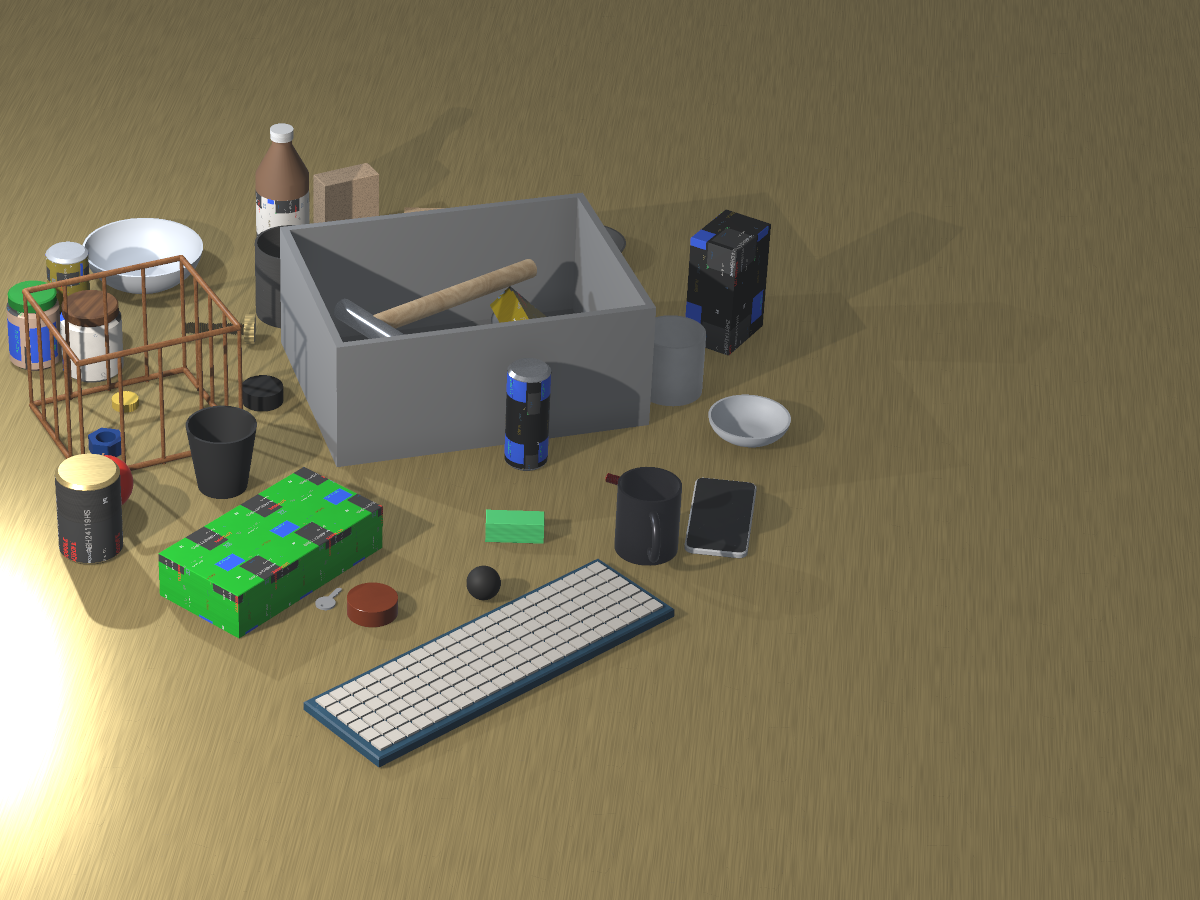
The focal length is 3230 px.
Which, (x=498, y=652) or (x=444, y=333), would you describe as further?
(x=444, y=333)

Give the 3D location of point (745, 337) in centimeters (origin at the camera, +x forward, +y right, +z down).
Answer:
(421.1, 19.0, -14.7)

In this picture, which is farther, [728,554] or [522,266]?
[522,266]

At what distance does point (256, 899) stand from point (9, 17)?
207.7cm

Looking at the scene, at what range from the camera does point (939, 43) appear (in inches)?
196.43

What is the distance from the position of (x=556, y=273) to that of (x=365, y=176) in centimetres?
32.1

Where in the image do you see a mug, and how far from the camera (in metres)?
[677, 361], 4.039 metres

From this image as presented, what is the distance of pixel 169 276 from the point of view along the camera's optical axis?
4.20 metres

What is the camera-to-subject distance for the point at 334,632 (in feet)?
11.95

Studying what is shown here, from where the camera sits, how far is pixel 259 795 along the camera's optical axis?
3.40 meters

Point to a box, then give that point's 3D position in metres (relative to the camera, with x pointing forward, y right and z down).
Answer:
[346, 193], at (4.351, -0.341, -0.345)

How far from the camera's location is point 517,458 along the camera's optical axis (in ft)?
12.88

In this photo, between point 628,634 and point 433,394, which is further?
point 433,394

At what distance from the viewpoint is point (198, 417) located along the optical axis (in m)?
3.86

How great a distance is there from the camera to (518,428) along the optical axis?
390.1 cm

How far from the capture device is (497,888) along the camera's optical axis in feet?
10.79

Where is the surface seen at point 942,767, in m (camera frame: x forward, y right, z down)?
(3.487, 0.369, 0.342)

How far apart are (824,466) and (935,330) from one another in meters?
0.38

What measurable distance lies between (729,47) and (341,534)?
59.50 inches
